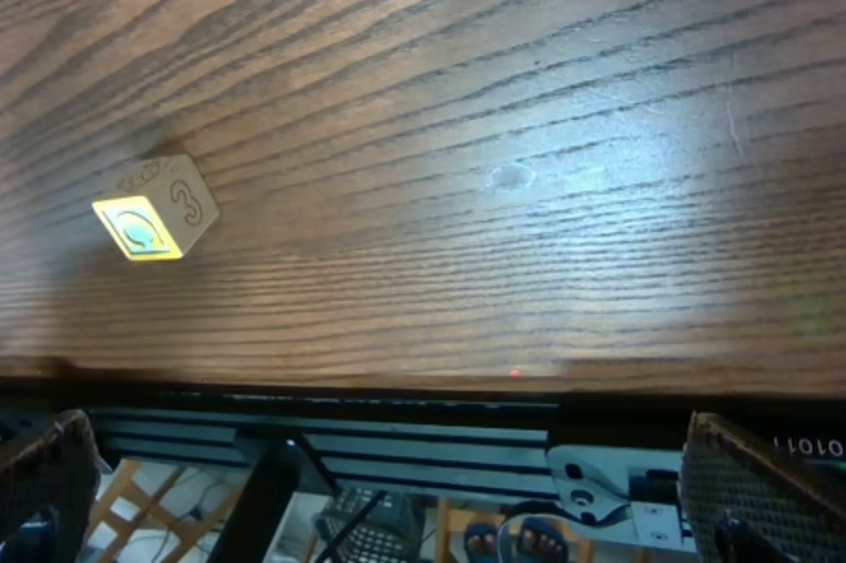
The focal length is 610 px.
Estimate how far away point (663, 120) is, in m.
0.173
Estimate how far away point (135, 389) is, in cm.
37.5
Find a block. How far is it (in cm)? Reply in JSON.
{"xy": [156, 210], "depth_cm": 22.4}
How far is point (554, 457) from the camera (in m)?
0.253
